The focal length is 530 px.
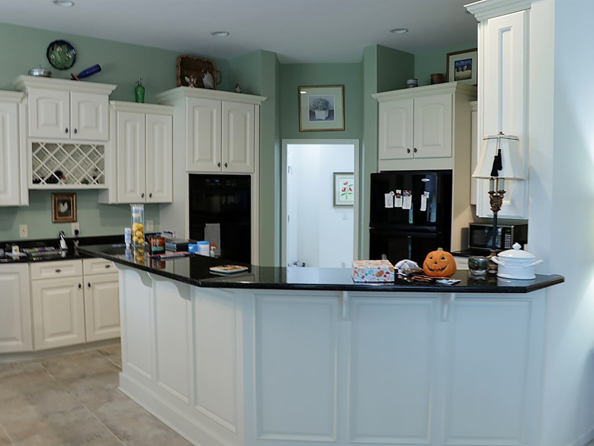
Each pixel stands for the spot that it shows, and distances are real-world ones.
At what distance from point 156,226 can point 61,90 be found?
164 centimetres

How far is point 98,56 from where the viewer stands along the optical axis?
5.16 m

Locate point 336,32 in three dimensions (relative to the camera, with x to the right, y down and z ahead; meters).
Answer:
(0.37, -1.77, 4.90)

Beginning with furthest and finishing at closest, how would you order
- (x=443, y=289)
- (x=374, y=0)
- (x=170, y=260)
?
(x=374, y=0) > (x=170, y=260) > (x=443, y=289)

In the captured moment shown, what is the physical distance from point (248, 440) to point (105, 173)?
3.15 meters

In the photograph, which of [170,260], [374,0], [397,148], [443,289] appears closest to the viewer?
[443,289]

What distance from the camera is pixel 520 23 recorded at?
2.71 m

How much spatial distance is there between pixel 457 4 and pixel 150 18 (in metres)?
2.54

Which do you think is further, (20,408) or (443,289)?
(20,408)

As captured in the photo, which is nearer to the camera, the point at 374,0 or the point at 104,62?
the point at 374,0

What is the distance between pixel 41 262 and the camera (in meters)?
4.47

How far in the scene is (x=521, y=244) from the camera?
4.40 metres

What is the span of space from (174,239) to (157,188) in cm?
132

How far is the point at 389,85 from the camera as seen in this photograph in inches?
215

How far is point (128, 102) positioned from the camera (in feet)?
16.5

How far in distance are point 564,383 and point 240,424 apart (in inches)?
68.0

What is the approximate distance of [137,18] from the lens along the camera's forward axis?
453 centimetres

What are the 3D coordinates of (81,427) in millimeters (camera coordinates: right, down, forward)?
(-1310, 1245, 3253)

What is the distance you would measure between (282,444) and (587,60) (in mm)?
2590

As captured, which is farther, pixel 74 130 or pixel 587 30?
pixel 74 130

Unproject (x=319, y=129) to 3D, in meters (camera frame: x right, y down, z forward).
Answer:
(0.26, -1.07, 6.04)

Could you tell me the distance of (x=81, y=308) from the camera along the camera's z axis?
15.4 feet

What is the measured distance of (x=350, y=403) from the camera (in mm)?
2638
